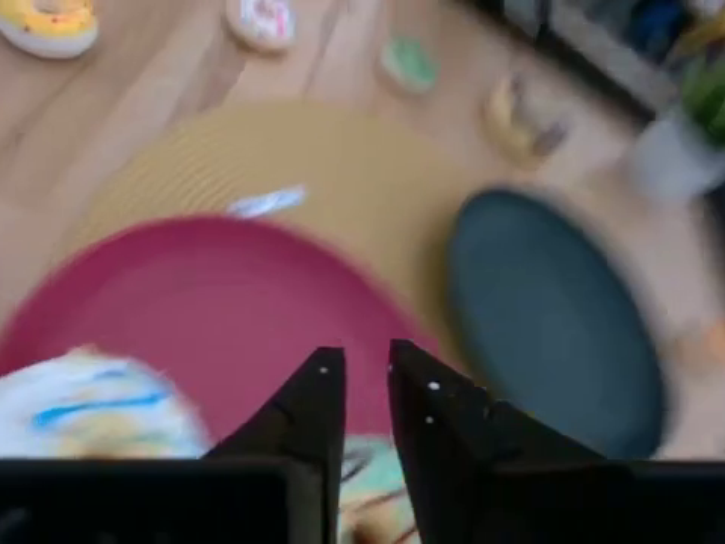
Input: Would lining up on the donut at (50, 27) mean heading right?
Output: no
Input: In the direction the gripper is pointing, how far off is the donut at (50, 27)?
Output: Ignoring sideways offset, the donut at (50, 27) is ahead of the fingertips along the approach axis by 0.170 metres.
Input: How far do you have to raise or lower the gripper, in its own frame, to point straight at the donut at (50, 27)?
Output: For the arm to point straight at the donut at (50, 27), its up/down shift in the gripper frame is 0.086 metres up.
